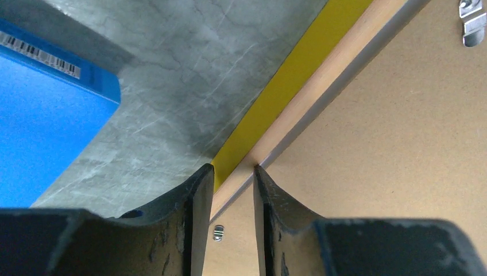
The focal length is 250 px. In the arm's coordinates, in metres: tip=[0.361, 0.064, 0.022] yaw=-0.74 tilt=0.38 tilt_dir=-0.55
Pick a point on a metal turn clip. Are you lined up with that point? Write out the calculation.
Metal turn clip: pixel (471, 22)
Going straight down, the gripper lands at: (232, 168)
Gap right in the image ≈ 0.115 m
Gap up in the image ≈ 0.075 m
Image right, in the arm's axes = (cos(yaw), sin(yaw)) = (cos(-0.74), sin(-0.74)) = (0.738, -0.674)
Image up, in the arm's axes = (-sin(yaw), cos(yaw)) = (0.674, 0.738)
Move = gap right · image right + gap up · image up = 0.115 · (0.738, -0.674) + 0.075 · (0.674, 0.738) = (0.135, -0.022) m
New position = tip + move = (0.361, 0.064) + (0.135, -0.022) = (0.496, 0.042) m
Distance to move = √(0.135² + (-0.022)²) = 0.137 m
Lined up (within 0.02 m)? 0.137 ≥ 0.02, so no
